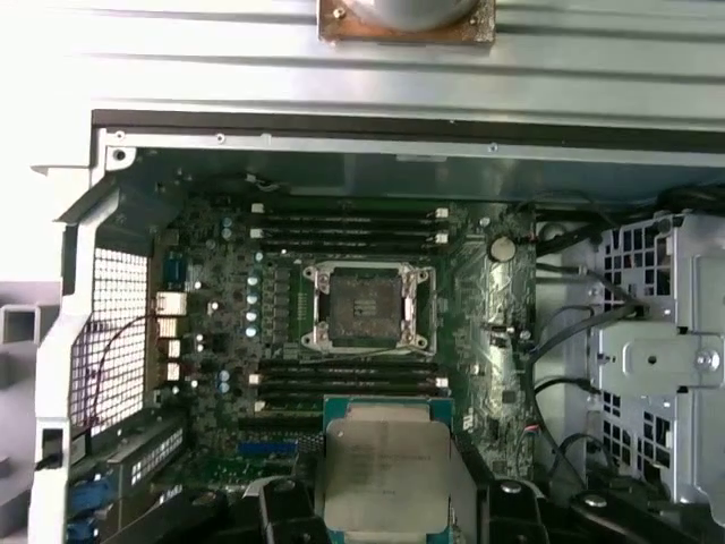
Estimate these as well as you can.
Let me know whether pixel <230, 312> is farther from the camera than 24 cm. Yes
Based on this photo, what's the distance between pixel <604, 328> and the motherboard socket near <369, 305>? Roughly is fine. Approx. 17 cm
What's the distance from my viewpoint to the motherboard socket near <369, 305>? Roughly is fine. Approx. 37 cm
